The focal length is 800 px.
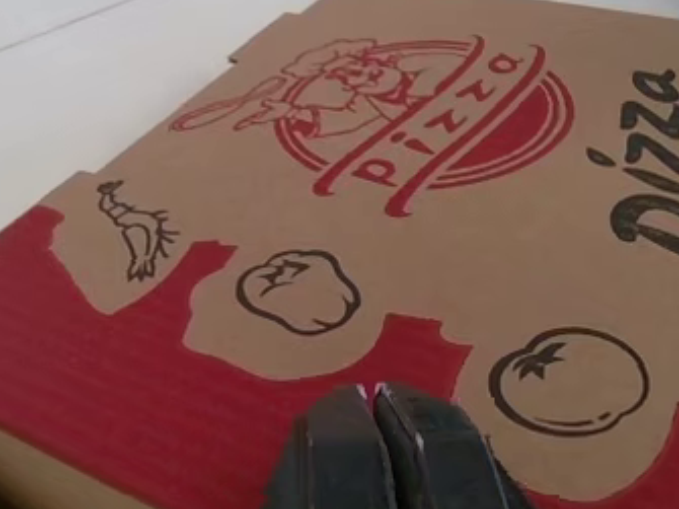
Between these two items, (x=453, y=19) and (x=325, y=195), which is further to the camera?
(x=453, y=19)

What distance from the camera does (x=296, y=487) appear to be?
6.9cm

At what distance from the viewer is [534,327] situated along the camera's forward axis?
12.1cm

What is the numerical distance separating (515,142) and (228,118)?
0.195ft

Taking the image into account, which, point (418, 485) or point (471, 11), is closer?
point (418, 485)

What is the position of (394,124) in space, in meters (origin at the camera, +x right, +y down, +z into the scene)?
(0.011, -0.026, 0.170)

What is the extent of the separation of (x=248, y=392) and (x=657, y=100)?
0.107m

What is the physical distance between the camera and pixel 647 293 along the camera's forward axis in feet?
0.411

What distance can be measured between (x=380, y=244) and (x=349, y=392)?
2.06 inches

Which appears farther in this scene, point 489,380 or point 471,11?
point 471,11

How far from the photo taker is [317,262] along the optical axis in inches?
5.29

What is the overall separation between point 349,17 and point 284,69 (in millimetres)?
37

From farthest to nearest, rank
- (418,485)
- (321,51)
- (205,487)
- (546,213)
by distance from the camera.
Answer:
1. (321,51)
2. (546,213)
3. (205,487)
4. (418,485)

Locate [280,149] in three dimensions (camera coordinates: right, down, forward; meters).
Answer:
(-0.012, -0.021, 0.162)

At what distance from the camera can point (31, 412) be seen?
116mm

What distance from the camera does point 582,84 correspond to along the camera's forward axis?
0.177 m

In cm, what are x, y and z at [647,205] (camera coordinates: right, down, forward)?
(5.3, -0.8, 14.3)

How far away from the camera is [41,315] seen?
13.3 centimetres

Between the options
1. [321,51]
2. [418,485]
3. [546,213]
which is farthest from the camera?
[321,51]

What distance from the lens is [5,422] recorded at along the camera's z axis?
115mm

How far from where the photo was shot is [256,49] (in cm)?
21.2

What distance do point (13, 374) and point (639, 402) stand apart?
9.3 cm

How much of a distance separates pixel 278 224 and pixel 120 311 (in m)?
0.031
